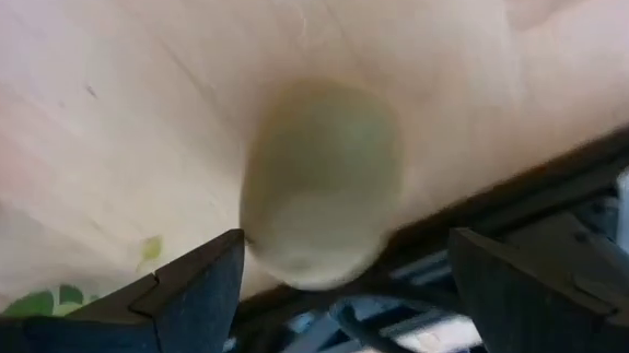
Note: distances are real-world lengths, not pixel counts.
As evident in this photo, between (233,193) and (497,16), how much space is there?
11.4 centimetres

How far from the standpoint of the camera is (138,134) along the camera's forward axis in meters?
0.122

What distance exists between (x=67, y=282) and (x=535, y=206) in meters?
0.223

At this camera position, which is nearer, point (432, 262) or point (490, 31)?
point (490, 31)

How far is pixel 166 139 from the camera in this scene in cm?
12.5

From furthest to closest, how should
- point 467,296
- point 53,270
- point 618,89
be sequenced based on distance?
1. point 53,270
2. point 618,89
3. point 467,296

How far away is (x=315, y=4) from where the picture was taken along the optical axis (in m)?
0.103

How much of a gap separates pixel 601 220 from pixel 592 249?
30 mm

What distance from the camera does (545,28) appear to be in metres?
0.117

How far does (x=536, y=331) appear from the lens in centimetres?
6.9

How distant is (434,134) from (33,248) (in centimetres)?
17.8

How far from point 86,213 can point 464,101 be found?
155 mm

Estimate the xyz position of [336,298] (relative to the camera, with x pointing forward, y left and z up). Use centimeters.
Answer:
(17.6, -1.1, -6.2)

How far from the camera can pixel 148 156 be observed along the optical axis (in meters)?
0.128

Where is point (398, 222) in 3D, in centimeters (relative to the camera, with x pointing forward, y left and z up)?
(17.3, -4.1, -2.3)

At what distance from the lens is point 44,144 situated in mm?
119

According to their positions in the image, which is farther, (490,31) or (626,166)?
(626,166)

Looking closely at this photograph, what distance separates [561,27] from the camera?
4.62 inches

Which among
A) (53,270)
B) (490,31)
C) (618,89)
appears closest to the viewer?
(490,31)

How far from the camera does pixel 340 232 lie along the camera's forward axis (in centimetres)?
11.6

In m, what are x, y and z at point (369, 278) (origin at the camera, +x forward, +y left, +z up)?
(0.174, -0.027, -0.051)

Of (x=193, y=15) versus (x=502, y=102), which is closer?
(x=193, y=15)

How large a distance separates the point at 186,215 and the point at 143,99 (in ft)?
0.182
